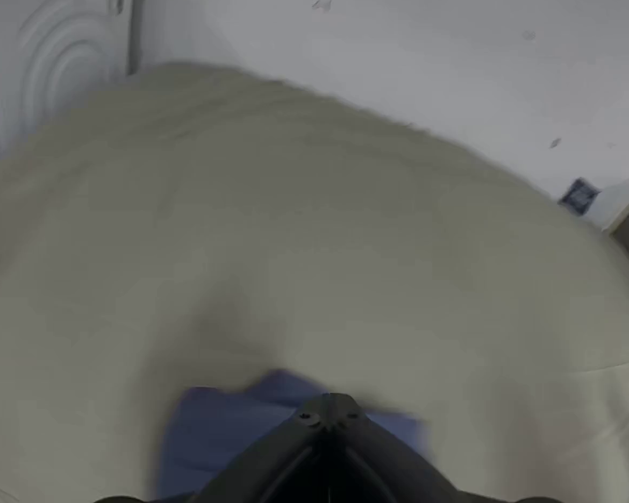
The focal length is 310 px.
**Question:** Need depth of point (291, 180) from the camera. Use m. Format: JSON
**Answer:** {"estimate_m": 0.537}

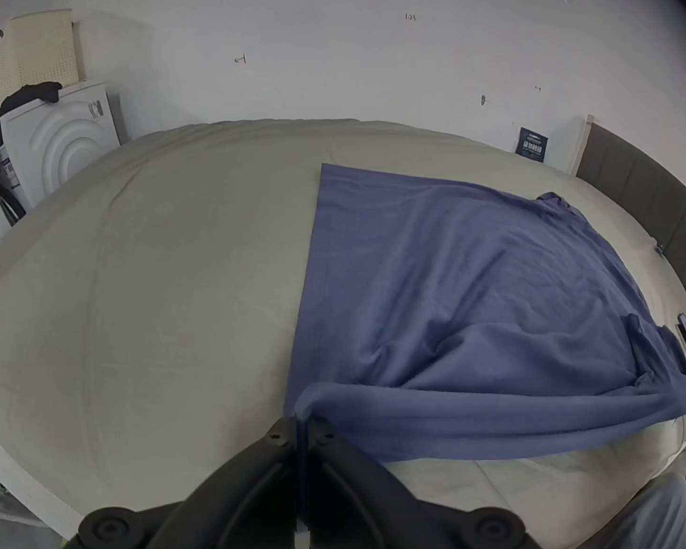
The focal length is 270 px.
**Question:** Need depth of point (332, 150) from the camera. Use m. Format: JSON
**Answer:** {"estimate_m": 0.559}

